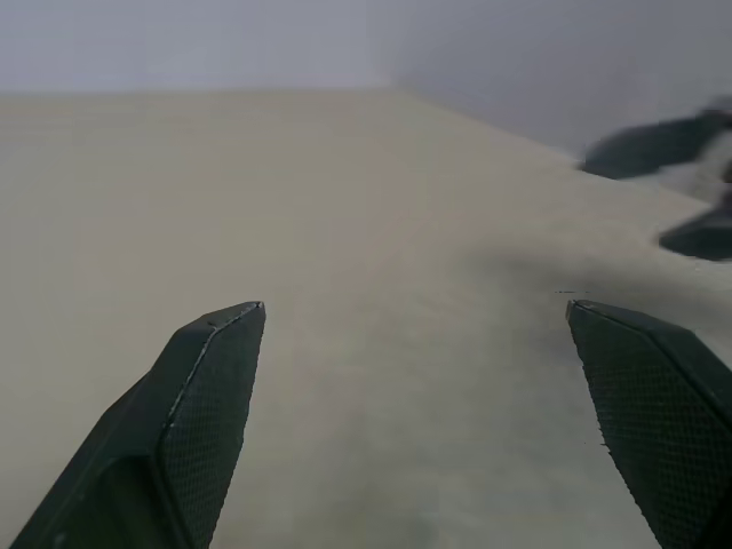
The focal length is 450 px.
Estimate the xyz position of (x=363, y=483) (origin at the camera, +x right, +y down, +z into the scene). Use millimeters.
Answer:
(-1, 82, 175)

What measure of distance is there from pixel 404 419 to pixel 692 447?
154mm

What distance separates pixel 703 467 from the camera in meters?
0.062

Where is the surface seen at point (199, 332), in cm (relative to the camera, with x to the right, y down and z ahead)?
(-2.8, 1.0, 7.6)

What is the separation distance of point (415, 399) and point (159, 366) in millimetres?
169

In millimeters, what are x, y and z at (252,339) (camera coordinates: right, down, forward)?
(-24, 13, 93)

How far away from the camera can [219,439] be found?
0.074 meters

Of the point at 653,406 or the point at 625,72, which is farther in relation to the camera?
the point at 625,72

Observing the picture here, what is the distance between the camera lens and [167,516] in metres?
0.062

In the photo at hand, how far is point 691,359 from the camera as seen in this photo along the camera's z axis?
68mm

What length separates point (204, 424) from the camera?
6.9 centimetres

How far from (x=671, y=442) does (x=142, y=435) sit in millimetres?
77

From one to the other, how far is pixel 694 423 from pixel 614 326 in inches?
0.93

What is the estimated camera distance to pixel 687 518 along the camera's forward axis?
65mm

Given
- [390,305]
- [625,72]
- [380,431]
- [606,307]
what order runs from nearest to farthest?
[606,307], [380,431], [390,305], [625,72]

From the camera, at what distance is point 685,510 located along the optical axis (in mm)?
65

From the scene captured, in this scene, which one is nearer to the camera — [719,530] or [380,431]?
[719,530]

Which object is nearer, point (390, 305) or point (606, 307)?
point (606, 307)

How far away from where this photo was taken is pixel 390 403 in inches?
8.51

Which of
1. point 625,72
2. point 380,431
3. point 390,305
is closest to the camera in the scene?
point 380,431

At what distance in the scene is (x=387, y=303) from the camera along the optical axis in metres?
0.280

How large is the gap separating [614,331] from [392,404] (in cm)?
14.5

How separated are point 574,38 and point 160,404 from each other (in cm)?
106.4
